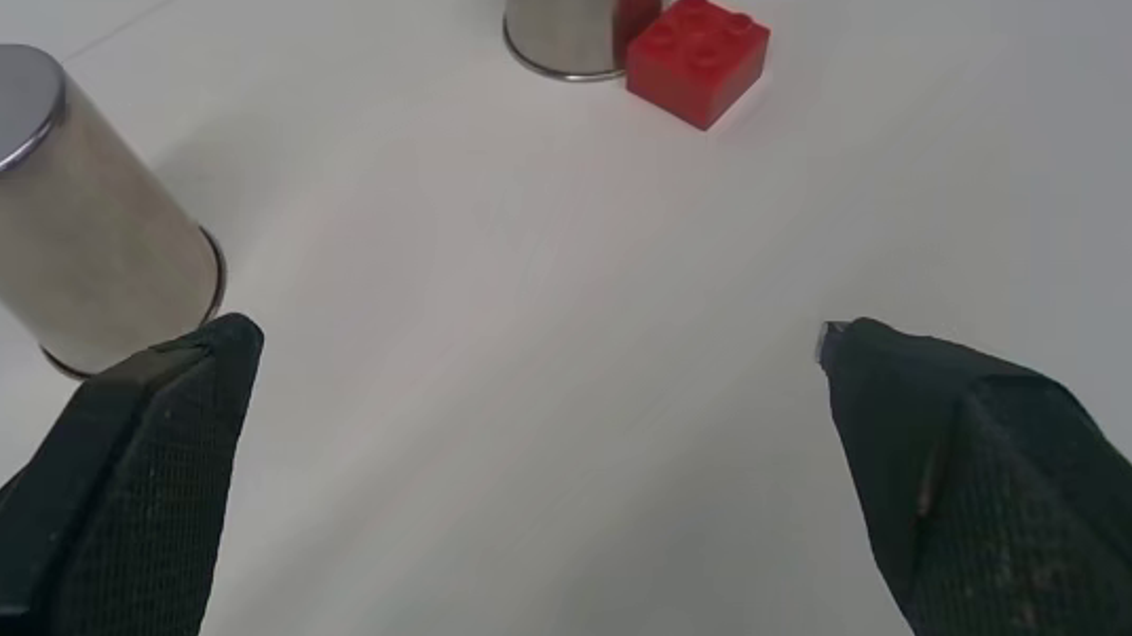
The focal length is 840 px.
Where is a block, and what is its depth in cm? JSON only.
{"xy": [697, 55], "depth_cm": 24.6}
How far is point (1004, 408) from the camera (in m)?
0.069
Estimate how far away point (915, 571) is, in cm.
7.9
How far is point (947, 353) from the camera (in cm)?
8.0
